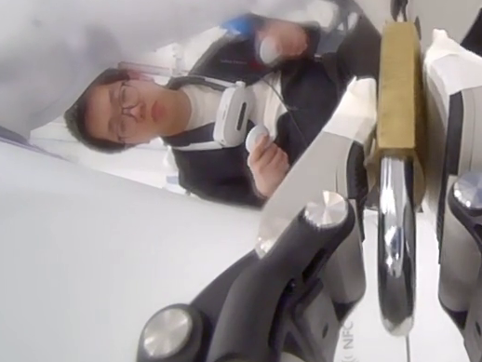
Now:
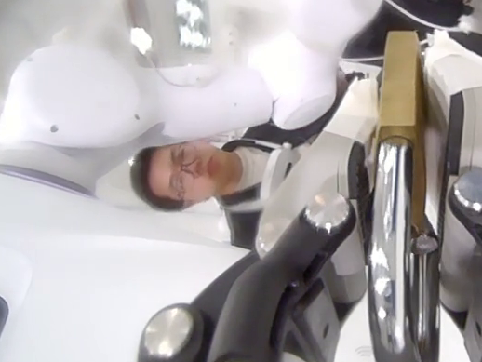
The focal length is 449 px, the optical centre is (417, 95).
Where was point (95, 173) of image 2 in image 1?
[28, 116]
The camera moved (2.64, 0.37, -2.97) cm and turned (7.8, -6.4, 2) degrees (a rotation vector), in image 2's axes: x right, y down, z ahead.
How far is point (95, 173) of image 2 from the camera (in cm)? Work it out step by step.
Same point in image 1: (28, 116)
Lens distortion: too large to triangulate
Depth by eye ~ 40.6 cm
